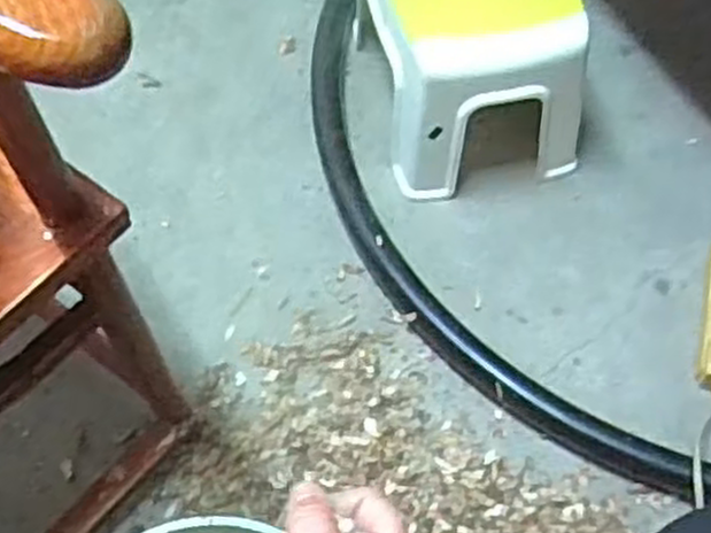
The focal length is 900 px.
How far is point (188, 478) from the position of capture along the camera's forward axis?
908mm

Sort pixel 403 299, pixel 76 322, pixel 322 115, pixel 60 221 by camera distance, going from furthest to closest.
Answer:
pixel 322 115 > pixel 403 299 > pixel 76 322 > pixel 60 221

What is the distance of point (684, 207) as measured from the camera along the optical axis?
3.597ft

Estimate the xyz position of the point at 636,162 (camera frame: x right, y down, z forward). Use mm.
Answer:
(345, -124, 1127)

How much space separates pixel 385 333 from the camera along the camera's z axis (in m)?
1.00

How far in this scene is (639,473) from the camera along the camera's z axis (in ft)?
3.01

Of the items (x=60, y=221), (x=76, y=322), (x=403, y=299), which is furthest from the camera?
(x=403, y=299)

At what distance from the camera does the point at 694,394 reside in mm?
957

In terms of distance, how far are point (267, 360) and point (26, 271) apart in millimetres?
420

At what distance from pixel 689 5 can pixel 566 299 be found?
55.2 centimetres

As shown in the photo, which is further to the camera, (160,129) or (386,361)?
(160,129)

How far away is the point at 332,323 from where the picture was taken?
1.01m

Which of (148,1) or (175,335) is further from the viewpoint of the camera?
(148,1)

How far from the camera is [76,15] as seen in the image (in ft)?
1.37

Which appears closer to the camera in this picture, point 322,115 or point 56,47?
point 56,47

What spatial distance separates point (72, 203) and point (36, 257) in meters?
0.04

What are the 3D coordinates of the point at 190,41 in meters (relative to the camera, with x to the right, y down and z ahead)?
(-0.232, -0.311, 1.313)

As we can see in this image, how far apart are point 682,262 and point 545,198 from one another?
0.588 feet

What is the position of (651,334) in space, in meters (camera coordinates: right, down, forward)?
(0.330, 0.077, 1.003)

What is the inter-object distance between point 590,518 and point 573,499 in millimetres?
25

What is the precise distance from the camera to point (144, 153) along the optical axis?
117.0 cm

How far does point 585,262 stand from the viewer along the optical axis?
106.8cm

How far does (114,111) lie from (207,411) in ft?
1.54
